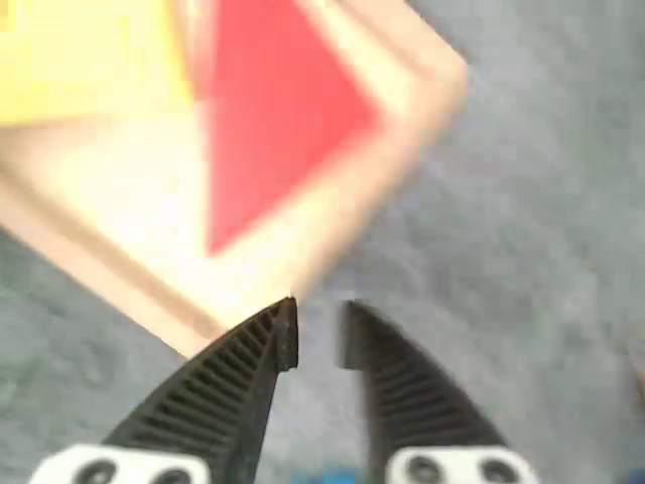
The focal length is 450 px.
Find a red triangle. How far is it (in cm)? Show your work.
Position in the image: (273, 112)
Edge pixels: (209, 126), (375, 125)
Apparent size = √((375 - 209)² + (126 - 125)²) = 166 px
Actual size ≈ 5.0 cm
Distance from the camera = focal length × actual size / apparent size = 450 × 5.0 / 166 = 13.6 cm
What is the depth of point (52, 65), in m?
0.131
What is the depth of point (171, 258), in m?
0.146
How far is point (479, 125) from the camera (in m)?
0.138
